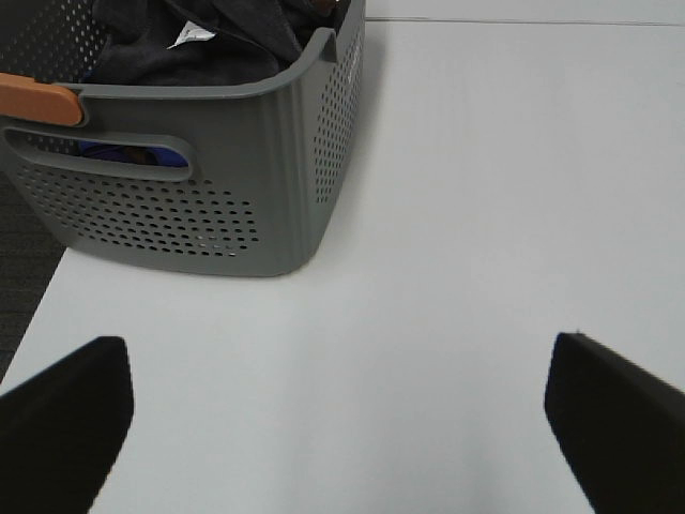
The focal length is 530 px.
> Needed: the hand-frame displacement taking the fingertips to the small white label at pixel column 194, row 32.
11.9 centimetres to the left, then 7.2 centimetres up, then 38.4 centimetres forward.
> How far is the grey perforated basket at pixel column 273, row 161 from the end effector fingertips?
Approx. 22.2 centimetres.
